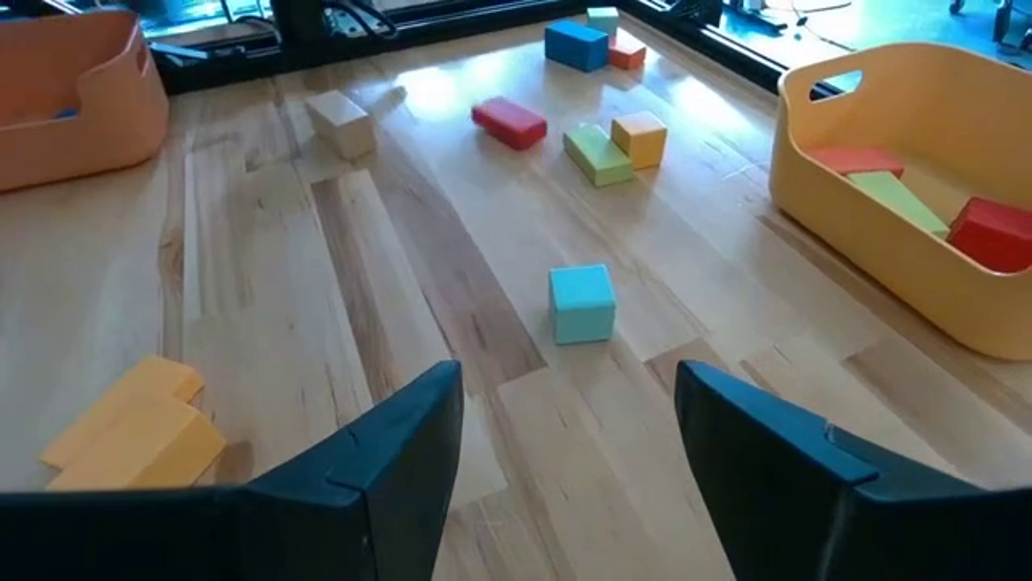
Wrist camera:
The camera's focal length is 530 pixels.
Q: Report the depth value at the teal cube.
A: 25.8 centimeters.
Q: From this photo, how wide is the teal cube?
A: 3.1 centimeters.
